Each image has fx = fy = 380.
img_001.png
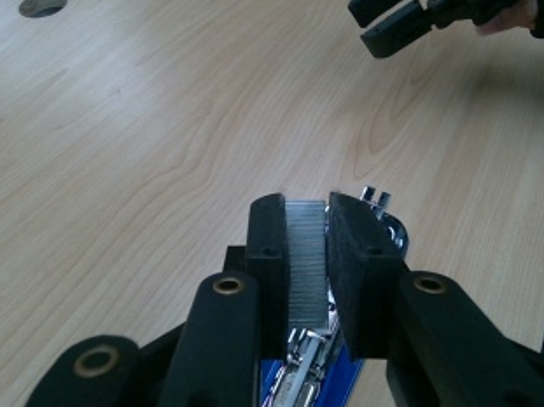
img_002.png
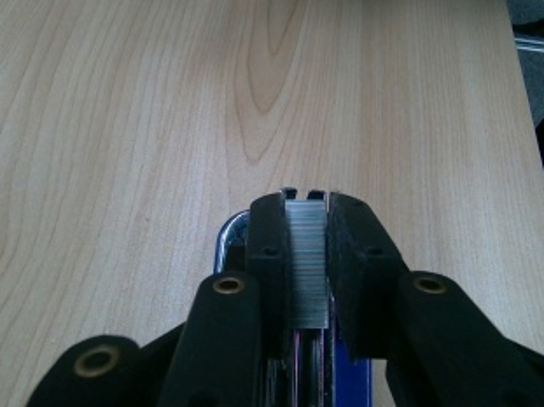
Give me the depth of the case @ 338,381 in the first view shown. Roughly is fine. 7 inches
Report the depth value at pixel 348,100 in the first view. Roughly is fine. 12 inches
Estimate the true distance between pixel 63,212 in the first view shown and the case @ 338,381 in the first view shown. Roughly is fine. 8 inches
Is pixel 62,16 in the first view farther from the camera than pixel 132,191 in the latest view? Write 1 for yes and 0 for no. 1
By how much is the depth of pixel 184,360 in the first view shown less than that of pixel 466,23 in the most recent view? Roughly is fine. 6 inches
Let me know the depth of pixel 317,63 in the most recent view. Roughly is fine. 8 inches
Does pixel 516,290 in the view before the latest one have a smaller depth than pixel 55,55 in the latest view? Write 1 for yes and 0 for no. 0
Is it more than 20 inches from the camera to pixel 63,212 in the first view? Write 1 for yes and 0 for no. 0
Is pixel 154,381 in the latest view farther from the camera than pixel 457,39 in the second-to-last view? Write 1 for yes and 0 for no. 0
